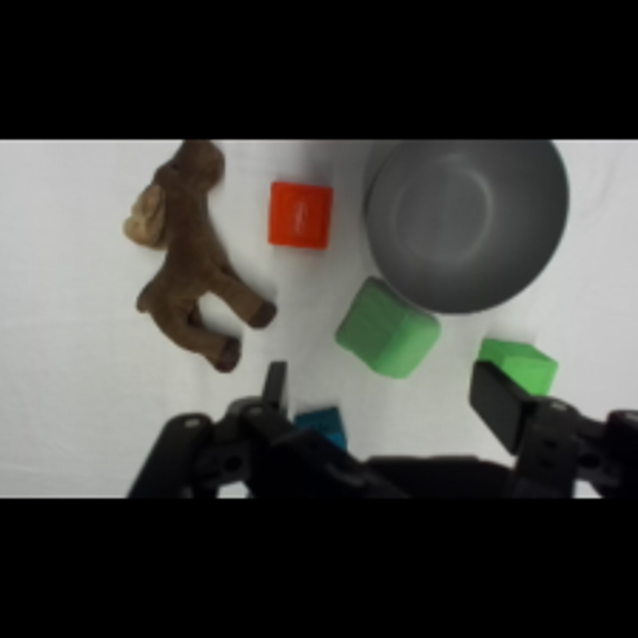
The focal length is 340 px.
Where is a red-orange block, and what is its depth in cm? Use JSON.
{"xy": [300, 215], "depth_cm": 31.3}
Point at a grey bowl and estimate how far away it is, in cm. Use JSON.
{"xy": [462, 220], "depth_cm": 35.7}
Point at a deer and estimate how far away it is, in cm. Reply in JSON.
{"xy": [195, 257], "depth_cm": 32.1}
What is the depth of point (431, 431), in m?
0.435
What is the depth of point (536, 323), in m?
0.394
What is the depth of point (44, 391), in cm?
42.1
